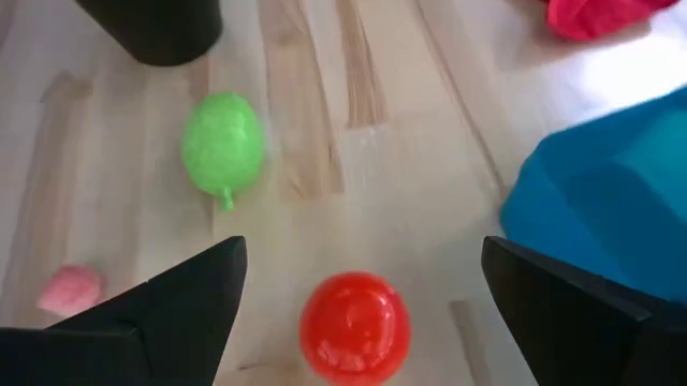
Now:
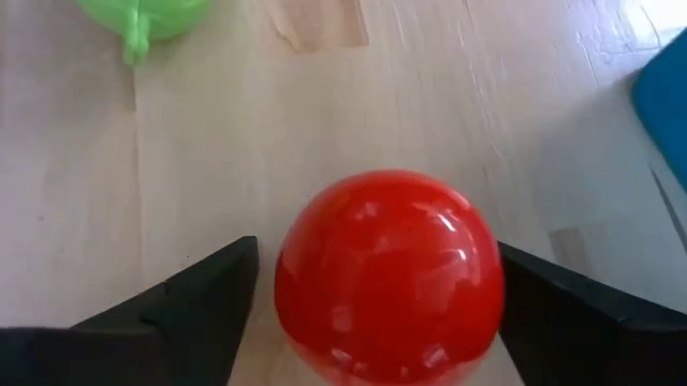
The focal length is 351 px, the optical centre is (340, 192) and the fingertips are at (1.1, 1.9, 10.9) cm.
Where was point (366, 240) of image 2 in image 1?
[343, 308]
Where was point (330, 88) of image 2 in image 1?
[323, 218]
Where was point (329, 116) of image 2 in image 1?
[323, 235]
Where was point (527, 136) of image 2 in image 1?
[436, 243]
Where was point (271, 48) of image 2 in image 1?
[289, 195]
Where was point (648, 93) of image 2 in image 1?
[509, 216]
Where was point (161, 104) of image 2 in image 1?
[227, 229]
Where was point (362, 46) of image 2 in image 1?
[342, 193]
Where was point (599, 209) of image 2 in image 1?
[478, 288]
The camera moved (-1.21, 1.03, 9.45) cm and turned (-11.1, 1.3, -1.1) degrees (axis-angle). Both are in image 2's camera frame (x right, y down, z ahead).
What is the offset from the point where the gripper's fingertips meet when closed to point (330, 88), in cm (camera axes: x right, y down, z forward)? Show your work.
Match in image 1: (323, 218)
Lens distortion: small
Corrected for the turn = (323, 218) rotated by (11.1, -1.3, 1.1) degrees = (315, 149)
Shift in y = 149 - 88 = 61 px
Pixels from centre = 149 - 192 = -43 px
Depth = (focal length · move down - pixels from centre · move ahead) / shift = (351 · 1.03 - (-43) · 9.45) / 61 = (361.53 - (-406.35)) / 61 = 767.88 / 61 = 12.6 cm
Right of the camera = (x - centre x) · depth / focal length = (330 - 340) · 12.6 / 351 = -0.4 cm
Down from the camera = (y - centre y) · depth / focal length = (88 - 192) · 12.6 / 351 = -3.7 cm
Offset = (right, down, depth) - fingertips = (-0.4, -3.7, 12.6) - (1.1, 1.9, 10.9) = (-1.5, -5.6, 1.7) cm
Between the fingers? no
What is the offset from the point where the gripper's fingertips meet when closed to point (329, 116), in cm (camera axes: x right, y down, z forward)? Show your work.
Match in image 1: (323, 235)
Lens distortion: small
Corrected for the turn = (323, 235) rotated by (11.1, -1.3, 1.1) degrees = (315, 166)
Shift in y = 166 - 116 = 50 px
Pixels from centre = 166 - 192 = -26 px
Depth = (focal length · move down - pixels from centre · move ahead) / shift = (351 · 1.03 - (-26) · 9.45) / 50 = (361.53 - (-245.7)) / 50 = 607.23 / 50 = 12.1 cm
Right of the camera = (x - centre x) · depth / focal length = (329 - 340) · 12.1 / 351 = -0.4 cm
Down from the camera = (y - centre y) · depth / focal length = (116 - 192) · 12.1 / 351 = -2.6 cm
Offset = (right, down, depth) - fingertips = (-0.4, -2.6, 12.1) - (1.1, 1.9, 10.9) = (-1.5, -4.5, 1.2) cm
Between the fingers? no
